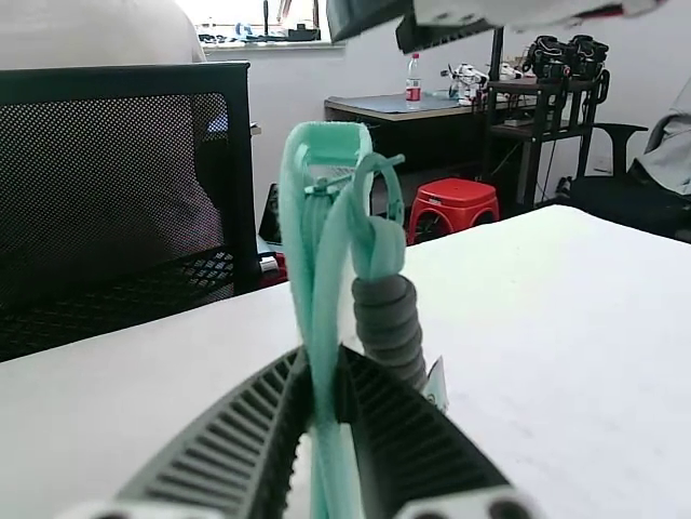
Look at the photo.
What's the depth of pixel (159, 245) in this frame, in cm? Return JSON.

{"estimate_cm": 72.1}

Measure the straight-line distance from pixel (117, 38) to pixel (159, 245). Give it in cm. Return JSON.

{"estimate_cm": 28.7}

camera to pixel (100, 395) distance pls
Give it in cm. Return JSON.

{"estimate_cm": 37.6}

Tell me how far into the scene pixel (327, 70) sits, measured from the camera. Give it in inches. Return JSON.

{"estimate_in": 103.1}

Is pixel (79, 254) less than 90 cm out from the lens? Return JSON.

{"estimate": true}

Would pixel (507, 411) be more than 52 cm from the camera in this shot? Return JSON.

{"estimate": false}

